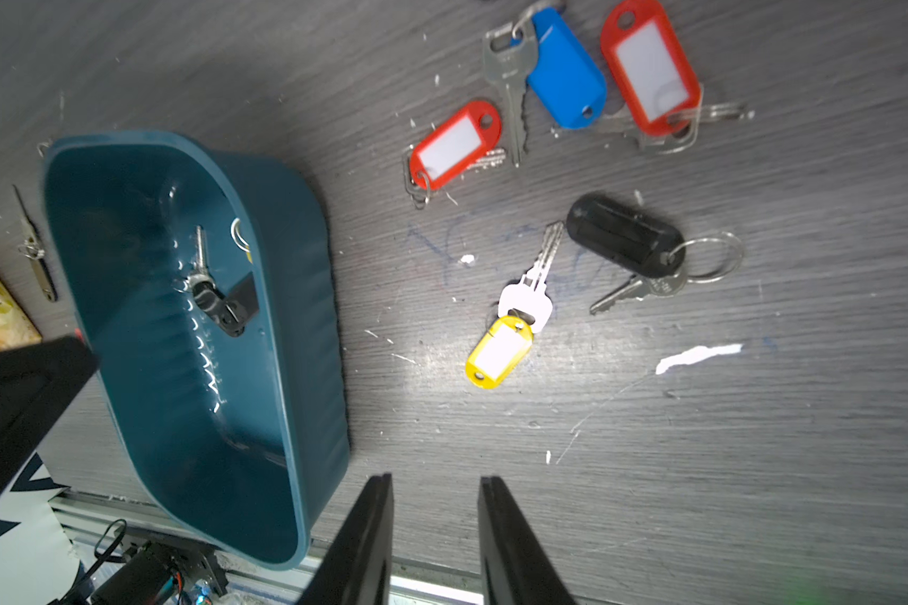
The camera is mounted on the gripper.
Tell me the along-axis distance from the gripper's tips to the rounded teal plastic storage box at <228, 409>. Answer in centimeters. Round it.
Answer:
16 cm
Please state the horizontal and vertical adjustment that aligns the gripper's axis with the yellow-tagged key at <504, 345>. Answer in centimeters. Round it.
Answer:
right by 3 cm; down by 2 cm
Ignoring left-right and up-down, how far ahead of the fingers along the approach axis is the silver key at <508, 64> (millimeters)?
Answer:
114 mm
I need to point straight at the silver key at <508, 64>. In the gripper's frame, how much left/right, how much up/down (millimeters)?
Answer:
right by 26 mm; up by 100 mm
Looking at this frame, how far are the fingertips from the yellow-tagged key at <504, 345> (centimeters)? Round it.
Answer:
10 cm
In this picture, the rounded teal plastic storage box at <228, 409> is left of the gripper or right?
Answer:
left
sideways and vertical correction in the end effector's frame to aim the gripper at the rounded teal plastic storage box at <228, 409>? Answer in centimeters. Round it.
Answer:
left by 18 cm; down by 13 cm
